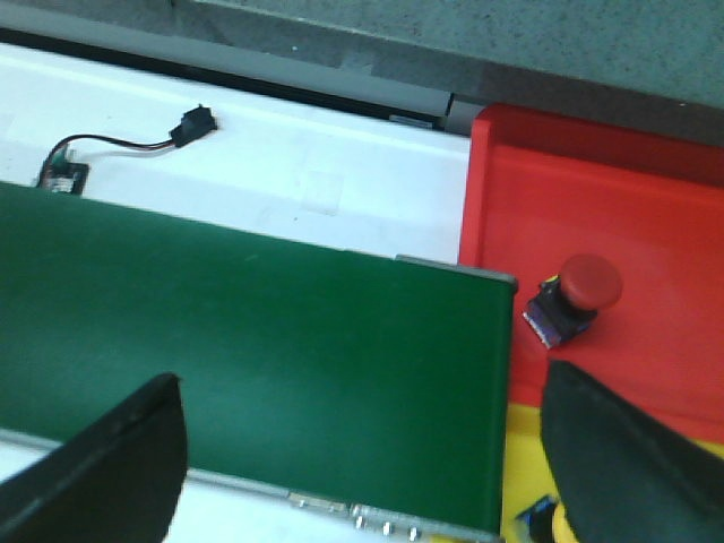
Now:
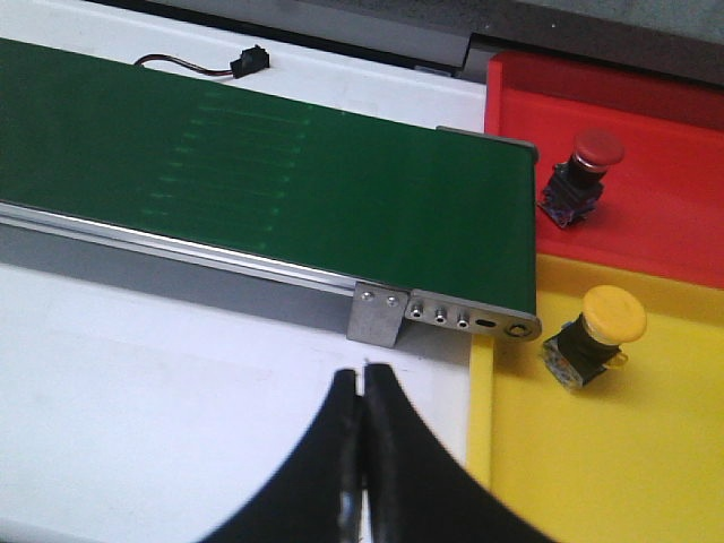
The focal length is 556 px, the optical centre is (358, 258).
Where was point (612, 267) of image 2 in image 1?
hidden
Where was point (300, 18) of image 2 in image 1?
[253, 65]
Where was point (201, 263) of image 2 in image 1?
hidden
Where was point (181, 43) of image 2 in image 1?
[116, 99]
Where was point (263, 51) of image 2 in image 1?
[207, 112]
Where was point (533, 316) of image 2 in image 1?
[494, 536]
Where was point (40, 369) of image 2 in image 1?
out of view
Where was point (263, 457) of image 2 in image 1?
out of view
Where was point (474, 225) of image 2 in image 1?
[434, 403]
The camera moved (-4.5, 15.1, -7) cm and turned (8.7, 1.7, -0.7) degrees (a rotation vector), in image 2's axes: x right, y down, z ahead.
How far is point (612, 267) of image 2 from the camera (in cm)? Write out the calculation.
Same point in image 1: hidden, so can't triangulate
Depth ≈ 40.8 cm
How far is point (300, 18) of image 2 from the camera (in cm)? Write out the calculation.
Same point in image 1: (253, 65)
Lens distortion: small
Without the rotation = (253, 65) rotated by (-8.7, -1.7, 0.7) degrees = (242, 153)
Shift in y = 153 − 18 = 135 px
Pixels from centre = 153 − 258 = -105 px
Depth = (focal length × move down − pixels from centre × move ahead) / shift = (556 × 15.1 − (-105) × (-7)) / 135 = (8395.6 − 735) / 135 = 7660.6 / 135 = 56.7 cm
